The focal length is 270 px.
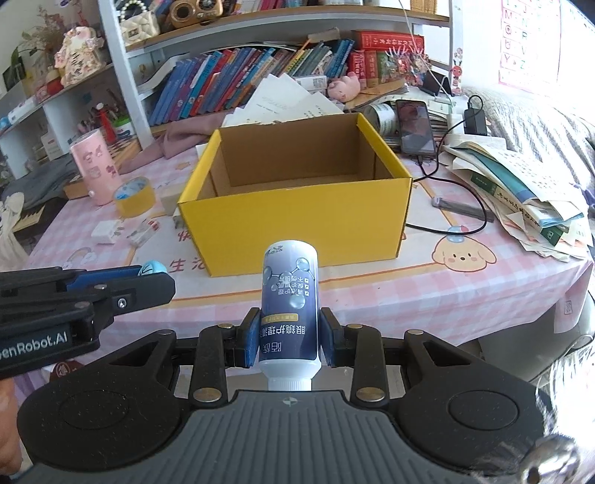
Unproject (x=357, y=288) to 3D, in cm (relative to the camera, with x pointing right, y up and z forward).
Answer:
(8.1, -4.7, 31.6)

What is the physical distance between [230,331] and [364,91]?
0.81 meters

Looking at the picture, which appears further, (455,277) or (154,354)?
(455,277)

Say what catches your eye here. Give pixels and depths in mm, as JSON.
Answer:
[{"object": "lens-cleaner bottle", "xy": [289, 309], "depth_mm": 129}, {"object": "open yellow cardboard box", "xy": [298, 220], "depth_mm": 285}]

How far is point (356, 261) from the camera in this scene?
1.114 ft

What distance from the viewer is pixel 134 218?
1.561 feet

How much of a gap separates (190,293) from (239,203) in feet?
0.48

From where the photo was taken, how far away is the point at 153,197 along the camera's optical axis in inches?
19.64

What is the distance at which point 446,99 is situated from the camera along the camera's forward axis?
0.57 m

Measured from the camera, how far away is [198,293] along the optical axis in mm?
335

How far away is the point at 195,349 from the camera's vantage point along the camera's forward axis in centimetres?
8.7

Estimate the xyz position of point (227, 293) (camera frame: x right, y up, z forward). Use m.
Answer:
(-0.074, -0.055, 0.332)

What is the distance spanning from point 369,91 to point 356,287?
2.050 ft

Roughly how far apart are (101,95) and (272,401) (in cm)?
127.9

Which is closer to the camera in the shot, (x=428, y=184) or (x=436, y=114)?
(x=428, y=184)

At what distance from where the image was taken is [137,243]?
15.97 inches

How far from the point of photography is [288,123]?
0.42m

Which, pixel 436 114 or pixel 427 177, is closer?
pixel 427 177
